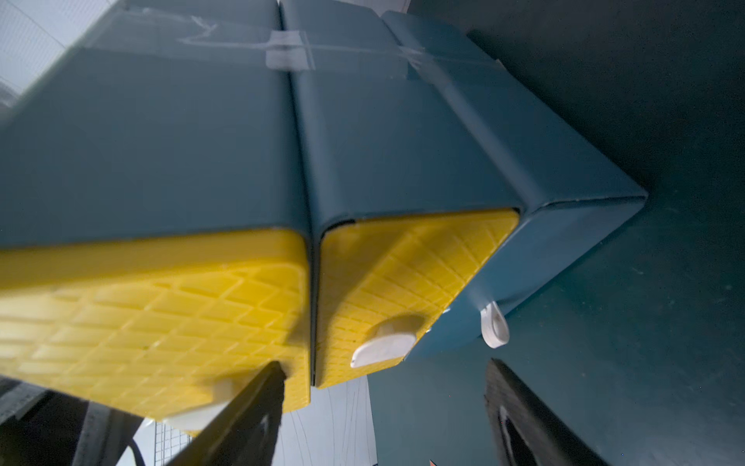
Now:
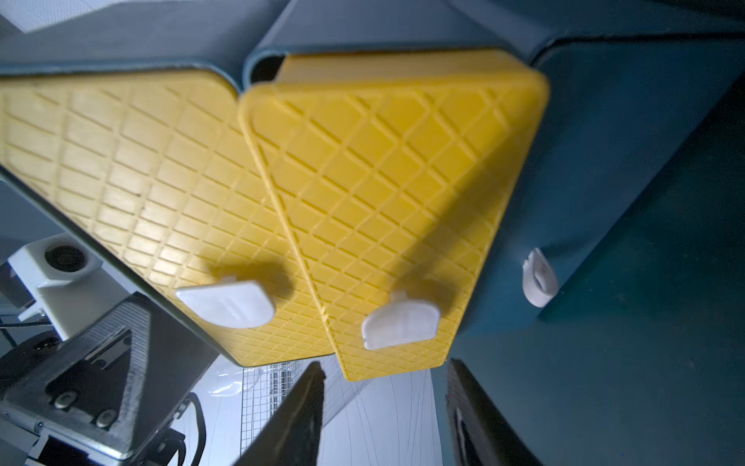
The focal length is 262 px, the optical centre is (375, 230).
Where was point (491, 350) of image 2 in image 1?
[431, 355]
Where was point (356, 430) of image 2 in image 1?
[292, 437]
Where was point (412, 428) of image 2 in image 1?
[348, 425]
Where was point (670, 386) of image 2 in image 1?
[564, 389]
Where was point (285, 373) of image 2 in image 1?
hidden
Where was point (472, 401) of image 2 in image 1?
on the gripper
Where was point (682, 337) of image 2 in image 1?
[572, 357]
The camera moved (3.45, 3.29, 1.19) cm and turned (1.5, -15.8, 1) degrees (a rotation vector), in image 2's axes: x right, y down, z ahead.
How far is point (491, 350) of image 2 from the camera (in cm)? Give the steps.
Match in image 1: (431, 355)
Lens distortion: small, but non-square pixels can throw off triangulation
Depth by eye ≈ 27.7 cm
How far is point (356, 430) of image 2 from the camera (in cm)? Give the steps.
Match in image 1: (292, 437)
Lens distortion: small, but non-square pixels can throw off triangulation
Depth by eye ≈ 68.5 cm
